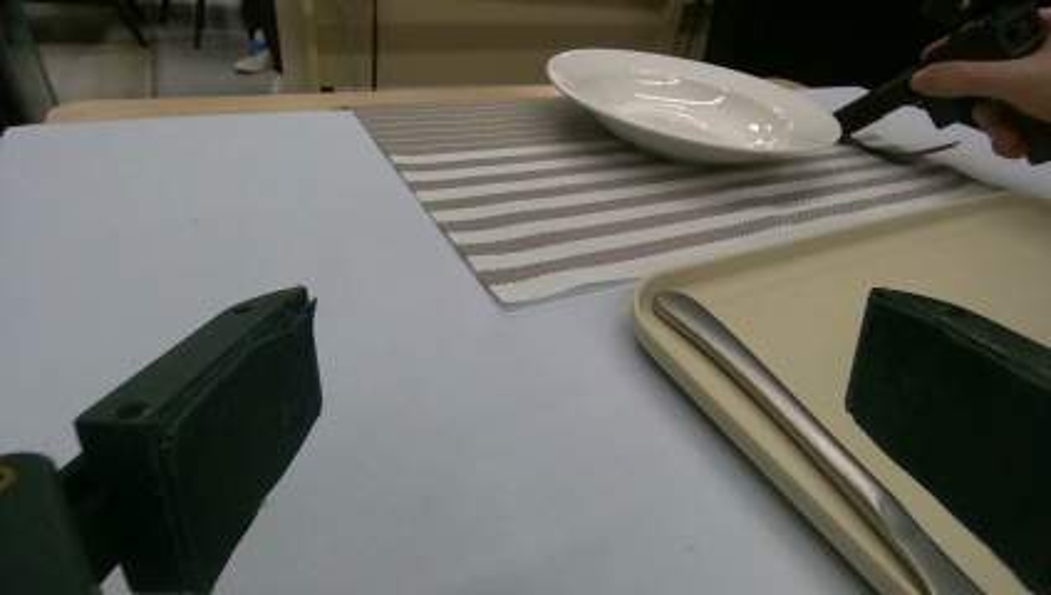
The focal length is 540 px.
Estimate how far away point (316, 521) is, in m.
0.14
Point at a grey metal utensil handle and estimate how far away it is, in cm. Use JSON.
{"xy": [680, 311], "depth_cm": 22.1}
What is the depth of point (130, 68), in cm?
234.5
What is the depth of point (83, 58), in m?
2.36
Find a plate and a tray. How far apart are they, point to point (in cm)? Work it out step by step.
Plate: pixel (702, 115), depth ≈ 44.4 cm
Tray: pixel (960, 254), depth ≈ 31.2 cm
Gap across the image ≈ 16.6 cm
Depth gap = 44.4 - 31.2 = 13.2 cm
Total distance = sqrt(gap across the image^2 + depth gap^2) = sqrt(16.6^2 + 13.2^2) = 21.2 cm
